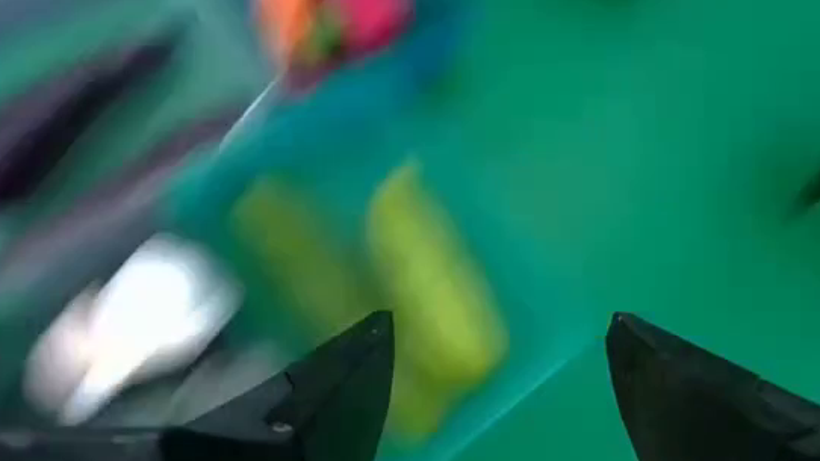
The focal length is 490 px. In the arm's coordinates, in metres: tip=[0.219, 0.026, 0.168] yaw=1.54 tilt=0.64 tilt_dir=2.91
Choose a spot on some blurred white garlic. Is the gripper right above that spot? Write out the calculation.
Blurred white garlic: pixel (133, 321)
Spot straight below the gripper: (418, 366)
Offset right in the picture ~ -0.136 m
Offset up in the picture ~ 0.018 m
Picture right, in the arm's axes = (cos(yaw), sin(yaw)) = (cos(1.54), sin(1.54)) = (0.031, 1.000)
Picture up, in the arm's axes = (-sin(yaw), cos(yaw)) = (-1.000, 0.031)
Move = offset right * picture right + offset up * picture up = -0.136 * (0.031, 1.000) + 0.018 * (-1.000, 0.031) = (-0.022, -0.135) m
Target = tip + move = (0.219, 0.026) + (-0.022, -0.135) = (0.197, -0.109) m
Distance to move = sqrt((-0.022)**2 + (-0.135)**2) = 0.137 m
Lined up (within 0.02 m)? 0.137 >= 0.02, so no
